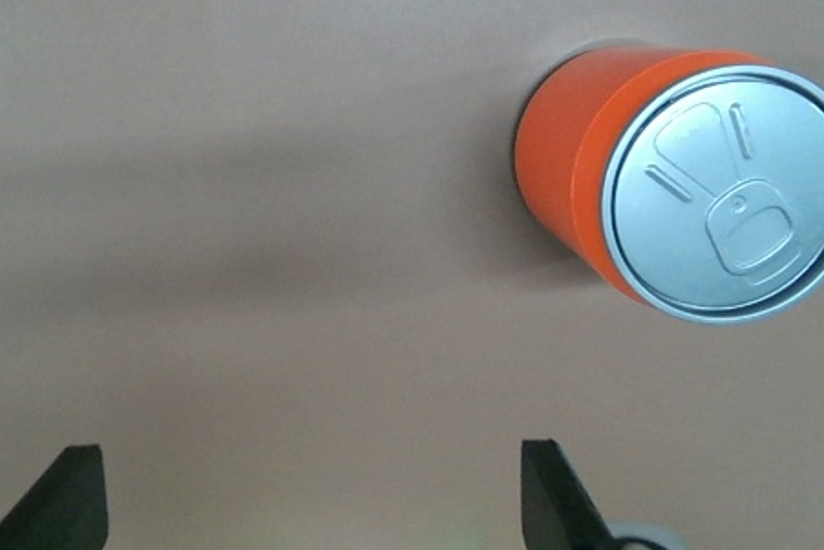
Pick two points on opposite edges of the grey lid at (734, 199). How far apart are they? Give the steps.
True span ~ 16.2 cm
Edge pixels: (734, 66), (734, 320)
Span in the image = 320 - 66 = 254 px
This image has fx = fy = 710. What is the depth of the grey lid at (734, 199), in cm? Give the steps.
Depth = focal length * true span / span in the image = 710 * 16.2 / 254 = 45.3 cm
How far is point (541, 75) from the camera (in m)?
0.617
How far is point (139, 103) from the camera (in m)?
0.621
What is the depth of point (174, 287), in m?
0.660
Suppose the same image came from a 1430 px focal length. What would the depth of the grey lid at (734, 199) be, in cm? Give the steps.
Depth = focal length * true span / span in the image = 1430 * 16.2 / 254 = 91.2 cm
